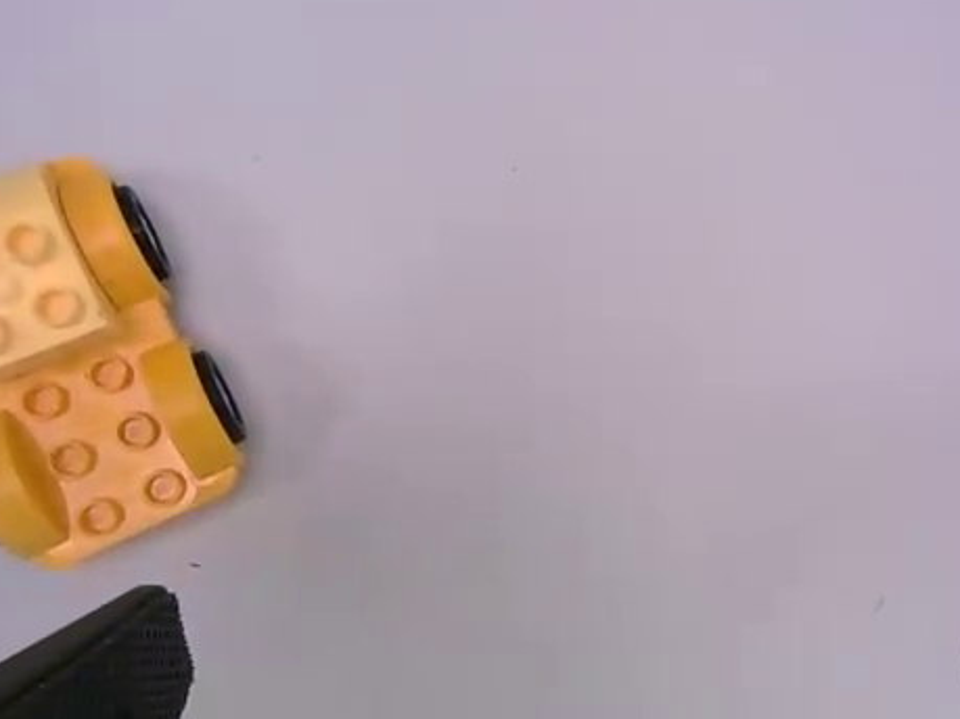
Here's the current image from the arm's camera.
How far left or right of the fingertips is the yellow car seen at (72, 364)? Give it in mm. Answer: Left by 125 mm
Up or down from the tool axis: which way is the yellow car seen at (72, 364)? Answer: Down
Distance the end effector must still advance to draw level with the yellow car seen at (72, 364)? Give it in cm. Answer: About 10.8 cm
